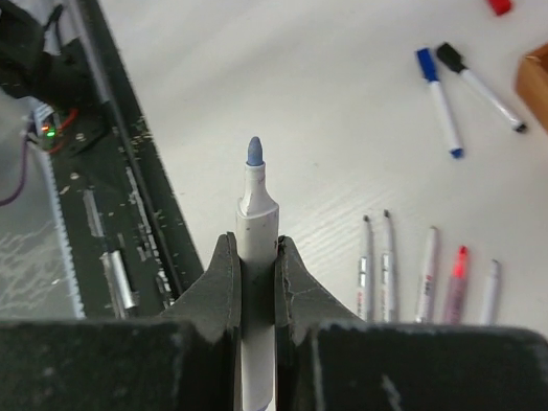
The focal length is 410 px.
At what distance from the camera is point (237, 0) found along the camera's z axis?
0.492 metres

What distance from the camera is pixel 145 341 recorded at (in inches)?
1.33

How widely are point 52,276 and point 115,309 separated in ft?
0.375

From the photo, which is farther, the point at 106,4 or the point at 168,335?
the point at 106,4

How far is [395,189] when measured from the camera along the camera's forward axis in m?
0.353

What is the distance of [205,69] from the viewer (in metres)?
0.483

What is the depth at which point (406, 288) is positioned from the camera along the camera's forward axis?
1.077ft

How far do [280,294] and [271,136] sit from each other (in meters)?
0.339

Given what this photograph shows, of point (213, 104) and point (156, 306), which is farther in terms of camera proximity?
point (213, 104)

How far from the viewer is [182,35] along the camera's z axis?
1.694 ft

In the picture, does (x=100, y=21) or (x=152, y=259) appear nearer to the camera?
(x=152, y=259)

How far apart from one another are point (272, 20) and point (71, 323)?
1.578ft

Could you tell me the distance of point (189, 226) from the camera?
0.431 metres

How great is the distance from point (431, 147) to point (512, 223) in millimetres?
87

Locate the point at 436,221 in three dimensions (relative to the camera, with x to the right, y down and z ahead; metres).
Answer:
(0.132, 0.013, 0.333)

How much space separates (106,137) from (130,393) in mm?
538

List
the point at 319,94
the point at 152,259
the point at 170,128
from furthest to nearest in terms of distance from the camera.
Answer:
the point at 170,128 > the point at 152,259 > the point at 319,94

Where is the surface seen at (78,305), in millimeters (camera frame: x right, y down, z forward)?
(-222, 114, 461)

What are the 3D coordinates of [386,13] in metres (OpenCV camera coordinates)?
(0.112, -0.192, 0.403)

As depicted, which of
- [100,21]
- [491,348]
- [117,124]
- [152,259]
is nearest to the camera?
[491,348]

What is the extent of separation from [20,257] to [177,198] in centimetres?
25.0

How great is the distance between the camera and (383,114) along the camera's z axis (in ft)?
1.234

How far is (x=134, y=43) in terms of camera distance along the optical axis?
1.817 feet
